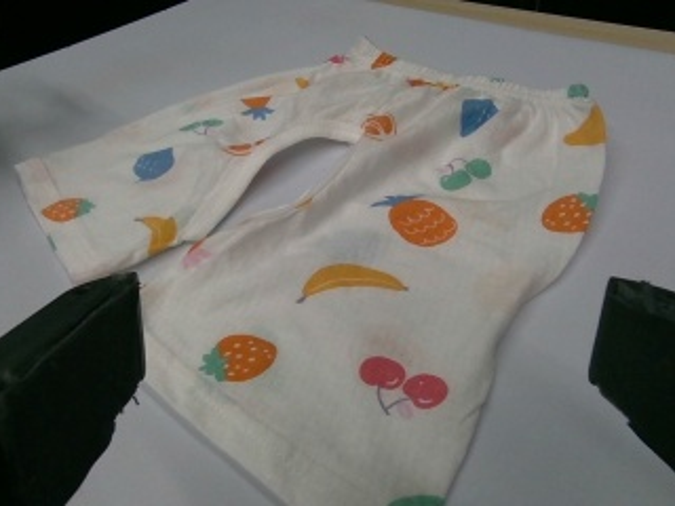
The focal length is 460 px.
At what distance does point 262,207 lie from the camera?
25.3 cm

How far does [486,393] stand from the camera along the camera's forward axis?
161mm

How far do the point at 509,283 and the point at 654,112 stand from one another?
0.174 metres

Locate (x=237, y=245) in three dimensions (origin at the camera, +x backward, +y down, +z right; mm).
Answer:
(-216, -3, -48)

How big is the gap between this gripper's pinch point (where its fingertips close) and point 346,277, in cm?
9.4

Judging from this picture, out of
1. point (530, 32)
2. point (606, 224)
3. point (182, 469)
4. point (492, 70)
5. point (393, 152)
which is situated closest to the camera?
point (182, 469)

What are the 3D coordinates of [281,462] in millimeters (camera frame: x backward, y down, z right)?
(-151, 70, -19)

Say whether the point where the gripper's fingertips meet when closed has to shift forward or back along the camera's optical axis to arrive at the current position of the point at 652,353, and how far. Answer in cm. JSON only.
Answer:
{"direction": "back", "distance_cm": 3.8}

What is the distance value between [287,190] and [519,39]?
25.2 cm

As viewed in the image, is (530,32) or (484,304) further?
(530,32)

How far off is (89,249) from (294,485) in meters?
0.170

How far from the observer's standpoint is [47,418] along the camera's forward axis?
0.058 m

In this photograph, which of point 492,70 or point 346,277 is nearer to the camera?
point 346,277

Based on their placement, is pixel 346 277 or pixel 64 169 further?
pixel 64 169

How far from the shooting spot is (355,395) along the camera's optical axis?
0.547ft

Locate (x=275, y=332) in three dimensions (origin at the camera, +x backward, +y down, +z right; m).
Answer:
(-0.190, 0.033, -0.026)

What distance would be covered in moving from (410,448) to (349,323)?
0.055m

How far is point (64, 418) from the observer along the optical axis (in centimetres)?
6.1

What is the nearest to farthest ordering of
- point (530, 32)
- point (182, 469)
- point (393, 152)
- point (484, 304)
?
point (182, 469) < point (484, 304) < point (393, 152) < point (530, 32)

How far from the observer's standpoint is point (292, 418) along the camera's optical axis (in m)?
0.162

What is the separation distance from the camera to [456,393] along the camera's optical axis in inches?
6.39

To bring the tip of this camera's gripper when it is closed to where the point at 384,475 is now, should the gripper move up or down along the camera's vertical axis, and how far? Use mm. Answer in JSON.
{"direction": "down", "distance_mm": 64}

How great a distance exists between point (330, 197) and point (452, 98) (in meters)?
0.109

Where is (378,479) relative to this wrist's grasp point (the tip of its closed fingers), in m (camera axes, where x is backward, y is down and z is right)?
(-0.032, 0.065, 0.008)

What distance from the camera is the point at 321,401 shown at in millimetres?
166

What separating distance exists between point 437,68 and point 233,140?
0.169 m

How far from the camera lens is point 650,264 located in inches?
7.73
